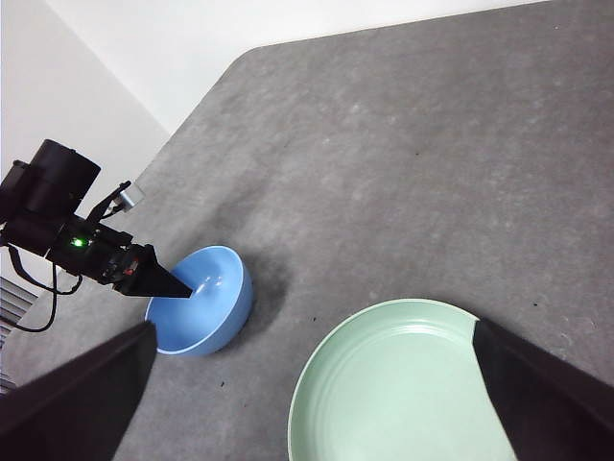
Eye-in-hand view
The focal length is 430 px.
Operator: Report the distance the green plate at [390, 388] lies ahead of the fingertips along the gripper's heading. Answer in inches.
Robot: approximately 7.7 inches
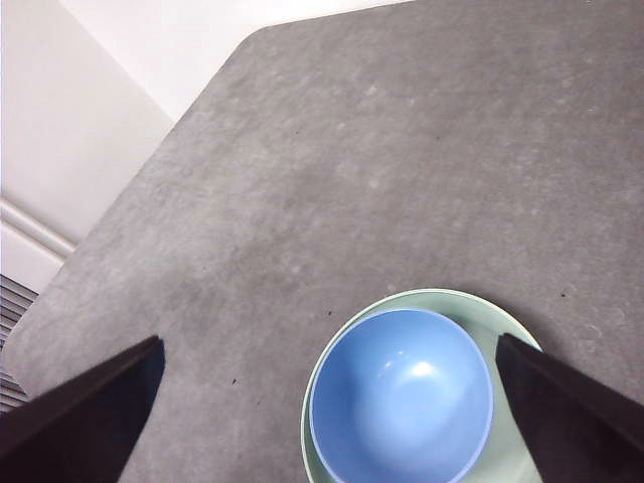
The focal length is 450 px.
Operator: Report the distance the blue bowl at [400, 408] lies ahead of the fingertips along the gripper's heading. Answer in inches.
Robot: approximately 7.6 inches
